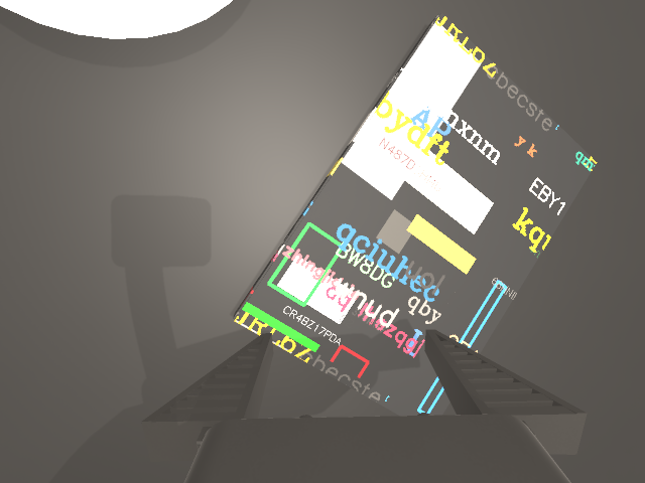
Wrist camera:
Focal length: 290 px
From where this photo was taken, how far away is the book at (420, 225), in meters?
0.160

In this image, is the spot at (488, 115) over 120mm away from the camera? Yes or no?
yes

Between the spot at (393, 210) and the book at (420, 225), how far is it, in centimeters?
1.8

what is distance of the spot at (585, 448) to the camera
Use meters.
0.207

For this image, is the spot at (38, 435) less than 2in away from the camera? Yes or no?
no

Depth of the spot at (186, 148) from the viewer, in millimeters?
145

